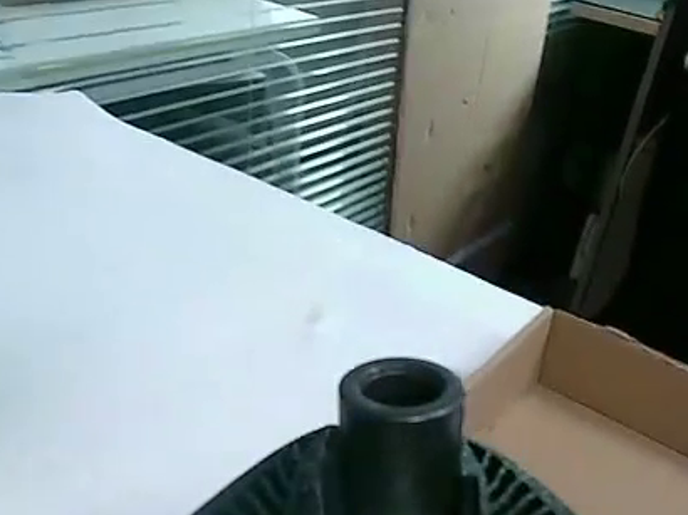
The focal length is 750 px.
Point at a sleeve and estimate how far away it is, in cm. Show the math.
Location: (400, 445)
Opposite edges: (341, 482), (460, 482)
Size in pixels = 460 - 341 = 119 px
True size ≈ 2.0 cm
Depth = focal length × true size / size in pixels = 750 × 2.0 / 119 = 12.6 cm
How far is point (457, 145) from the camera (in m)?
1.260
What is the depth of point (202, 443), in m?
0.358
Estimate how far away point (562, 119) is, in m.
1.587
